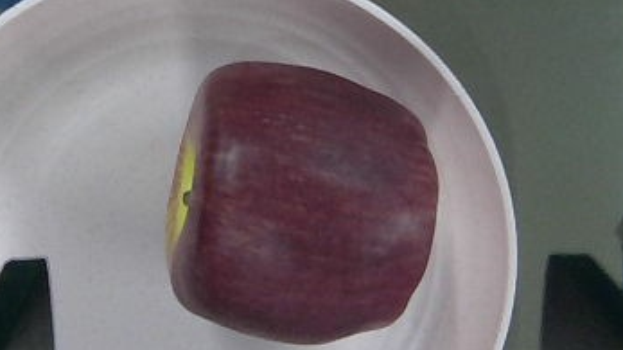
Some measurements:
Operator: Suppose the bowl at x=35, y=149 and a cup placed at the exact middle of the image trade positions. Which way does the cup travel, left or right?
Robot: left
Operator: If this photo were flipped vertically, which side would the bowl at x=35, y=149 be on, left or right?
Robot: left
